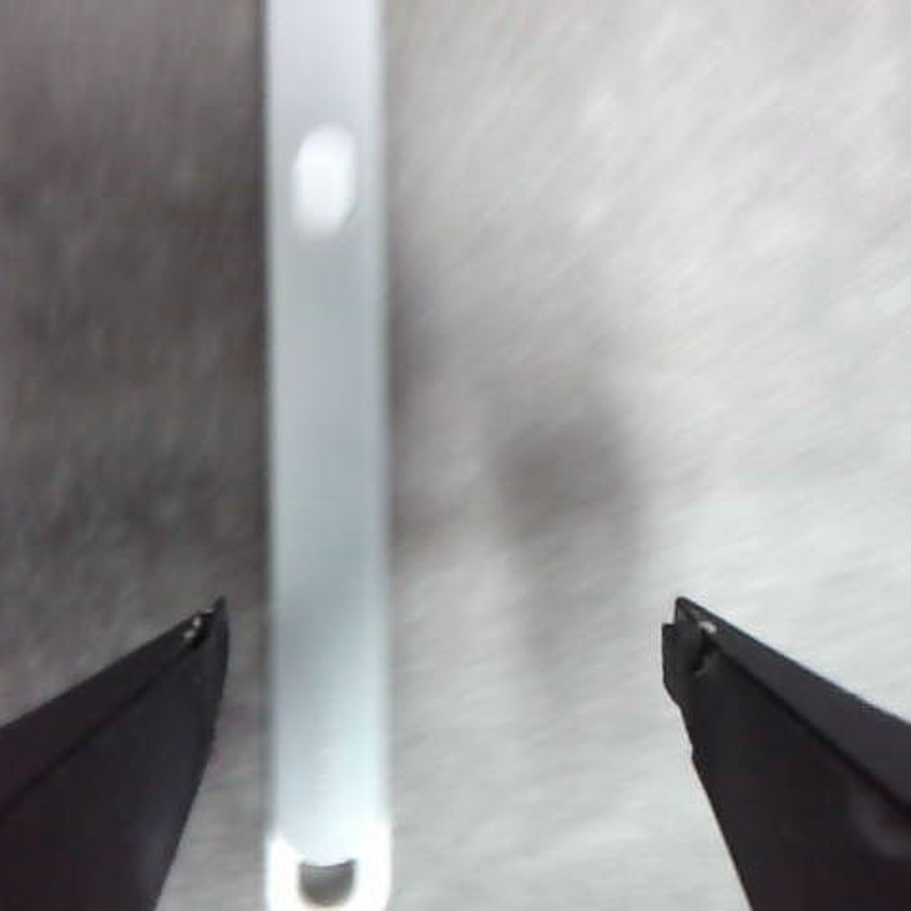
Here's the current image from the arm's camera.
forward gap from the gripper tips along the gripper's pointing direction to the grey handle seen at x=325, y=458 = 3 centimetres
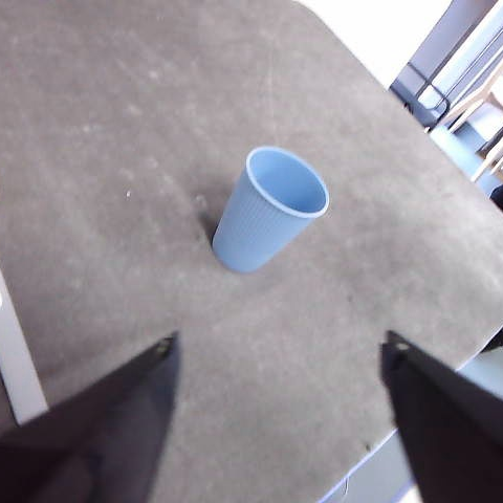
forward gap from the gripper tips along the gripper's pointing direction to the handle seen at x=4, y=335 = 17 centimetres
